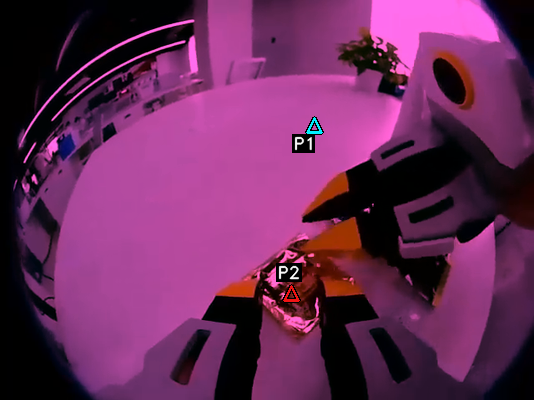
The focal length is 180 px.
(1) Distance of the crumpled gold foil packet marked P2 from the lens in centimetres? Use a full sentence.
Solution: The scene depth at the crumpled gold foil packet marked P2 is 11.7 cm.
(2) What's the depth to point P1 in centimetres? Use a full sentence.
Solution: From the viewpoint of this photo, point P1 is 31.9 cm away.
